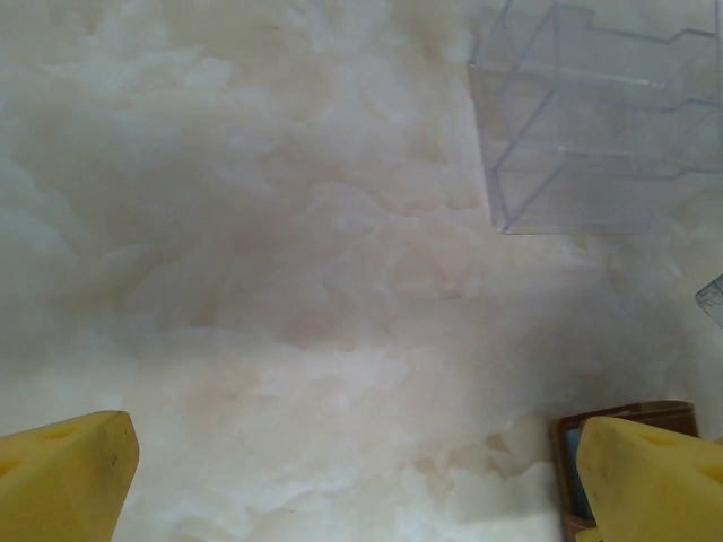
Prompt: What's the camera's distance to the tabletop at pixel (x=282, y=282)? Measure in cm.
Response: Close to 18.4 cm.

Prompt: So how far away from us is pixel (x=262, y=72) in this picture? Measure in cm.
Response: That's 19.9 cm.

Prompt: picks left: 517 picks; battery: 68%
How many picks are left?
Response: There are 517 picks left.

Prompt: the depth at the tray at pixel (x=586, y=124)? Measure in cm.
Response: Estimated at 25.7 cm.

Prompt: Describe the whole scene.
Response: A cream and beige marbled surface fills most of the view, with a clear plastic tiered holder at the upper right. Two yellow gripper fingers reach in from the lower corners, and the right one partly covers a brown item with a dark bluish part. A small grey piece of something shows at the right edge.

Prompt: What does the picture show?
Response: It shows a mostly bare marbled surface with a clear tiered plastic holder, a partly hidden brown object and two yellow gripper fingers.

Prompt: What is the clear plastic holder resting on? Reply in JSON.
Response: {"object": "clear plastic holder", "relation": "on", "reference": "marbled surface"}

